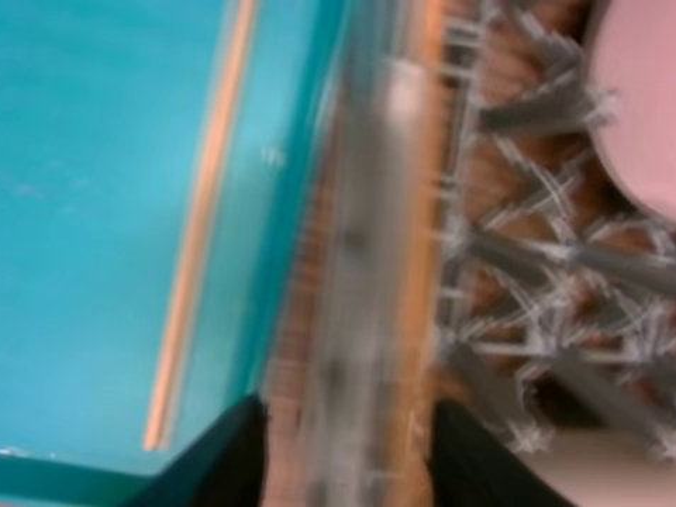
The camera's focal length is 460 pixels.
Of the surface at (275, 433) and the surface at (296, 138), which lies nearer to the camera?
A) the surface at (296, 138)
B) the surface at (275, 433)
A) the surface at (296, 138)
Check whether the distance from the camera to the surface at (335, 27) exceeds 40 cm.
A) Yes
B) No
B) No
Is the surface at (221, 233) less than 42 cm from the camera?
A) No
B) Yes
B) Yes
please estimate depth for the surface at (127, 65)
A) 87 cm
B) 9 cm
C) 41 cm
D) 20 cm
D) 20 cm
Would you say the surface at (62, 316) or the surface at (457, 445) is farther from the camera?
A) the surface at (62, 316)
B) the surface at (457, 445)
A) the surface at (62, 316)
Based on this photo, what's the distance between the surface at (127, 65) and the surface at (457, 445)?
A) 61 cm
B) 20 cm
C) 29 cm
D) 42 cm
B) 20 cm
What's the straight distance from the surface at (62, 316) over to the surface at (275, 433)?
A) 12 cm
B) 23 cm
A) 12 cm
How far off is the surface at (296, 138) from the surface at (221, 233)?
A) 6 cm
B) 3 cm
A) 6 cm
